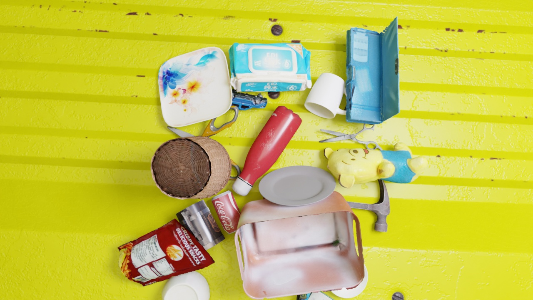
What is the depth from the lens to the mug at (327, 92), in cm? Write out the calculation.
Edges: (324, 72), (324, 118)
Actual size across the line of sight ≈ 11.2 cm
Apparent size = 118 − 72 = 46 px
Focal length ≈ 380 px
Depth = focal length × actual size ÷ apparent size = 380 × 11.2 ÷ 46 = 92.5 cm
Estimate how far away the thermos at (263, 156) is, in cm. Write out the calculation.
Edges: (292, 110), (237, 193)
Actual size across the line of sight ≈ 24.5 cm
Apparent size = √((292 − 237)² + (193 − 110)²) = 100 px
Depth = focal length × actual size ÷ apparent size = 380 × 24.5 ÷ 100 = 93.1 cm
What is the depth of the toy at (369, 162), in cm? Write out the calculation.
Edges: (327, 168), (427, 161)
Actual size across the line of sight ≈ 23.6 cm
Apparent size = √((427 − 327)² + (168 − 161)²) = 100 px
Depth = focal length × actual size ÷ apparent size = 380 × 23.6 ÷ 100 = 89.7 cm
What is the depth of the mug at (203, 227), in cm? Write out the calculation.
Edges: (189, 206), (212, 247)
Actual size across the line of sight ≈ 11.0 cm
Apparent size = √((212 − 189)² + (247 − 206)²) = 47 px
Depth = focal length × actual size ÷ apparent size = 380 × 11.0 ÷ 47 = 88.9 cm
